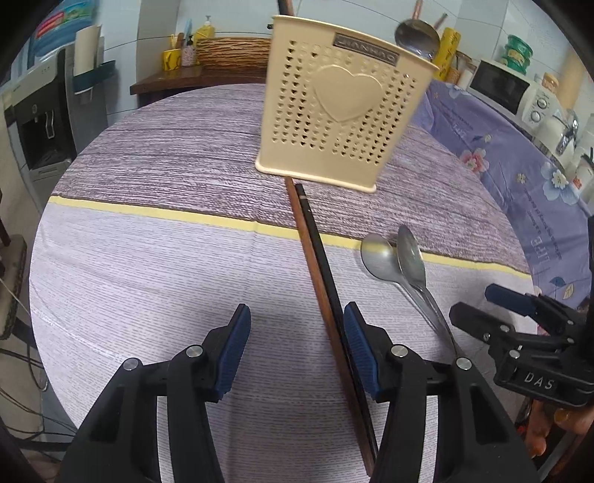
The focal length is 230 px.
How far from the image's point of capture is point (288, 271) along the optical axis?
154 mm

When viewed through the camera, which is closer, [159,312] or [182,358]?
[182,358]

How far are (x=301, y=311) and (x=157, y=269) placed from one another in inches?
3.96

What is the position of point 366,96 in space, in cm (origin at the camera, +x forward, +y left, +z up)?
(15.0, -5.6, 12.5)

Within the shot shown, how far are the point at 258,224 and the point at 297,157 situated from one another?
0.268 feet

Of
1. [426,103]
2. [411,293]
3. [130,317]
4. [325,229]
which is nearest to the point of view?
[130,317]

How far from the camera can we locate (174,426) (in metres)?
0.04

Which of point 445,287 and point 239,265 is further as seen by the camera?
point 445,287

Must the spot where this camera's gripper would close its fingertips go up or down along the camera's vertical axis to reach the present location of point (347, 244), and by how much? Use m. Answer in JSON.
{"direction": "up", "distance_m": 0.039}

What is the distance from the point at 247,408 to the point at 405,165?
0.36 meters

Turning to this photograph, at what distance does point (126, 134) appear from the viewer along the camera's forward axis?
236 mm

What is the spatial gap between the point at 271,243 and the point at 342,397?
0.376 ft

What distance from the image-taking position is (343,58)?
0.13 meters

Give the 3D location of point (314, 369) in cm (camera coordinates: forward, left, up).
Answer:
(11.6, -0.9, -6.8)

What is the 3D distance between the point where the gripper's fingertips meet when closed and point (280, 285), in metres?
0.02

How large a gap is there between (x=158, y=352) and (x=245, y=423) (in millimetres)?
62

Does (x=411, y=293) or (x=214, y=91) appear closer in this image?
(x=411, y=293)

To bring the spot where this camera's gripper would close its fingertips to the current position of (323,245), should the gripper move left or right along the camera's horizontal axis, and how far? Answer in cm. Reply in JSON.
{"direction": "right", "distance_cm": 2.0}

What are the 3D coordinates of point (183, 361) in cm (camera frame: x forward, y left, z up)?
(6.7, 4.1, -4.0)

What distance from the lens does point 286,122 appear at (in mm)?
178

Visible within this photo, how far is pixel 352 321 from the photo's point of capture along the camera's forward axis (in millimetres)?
101

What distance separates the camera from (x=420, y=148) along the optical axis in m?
0.39

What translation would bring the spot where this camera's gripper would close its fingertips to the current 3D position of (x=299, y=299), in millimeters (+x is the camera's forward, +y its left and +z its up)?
(12, -1, 3)

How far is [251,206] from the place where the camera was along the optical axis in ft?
0.61

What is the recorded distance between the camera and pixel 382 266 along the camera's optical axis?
166 millimetres

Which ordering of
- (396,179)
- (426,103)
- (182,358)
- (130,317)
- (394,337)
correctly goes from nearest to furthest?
(182,358) → (130,317) → (394,337) → (396,179) → (426,103)

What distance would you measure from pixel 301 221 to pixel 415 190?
0.18 meters
